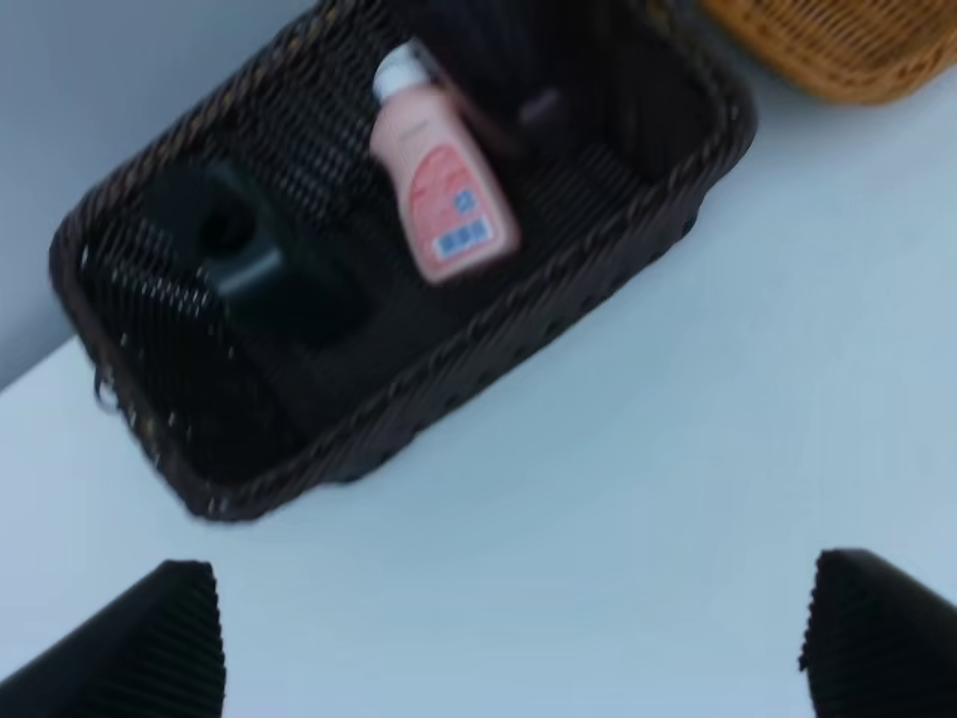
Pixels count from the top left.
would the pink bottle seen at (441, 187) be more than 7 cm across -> No
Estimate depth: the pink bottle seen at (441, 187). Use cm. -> 43.7 cm
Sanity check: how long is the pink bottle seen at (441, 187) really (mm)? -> 110 mm
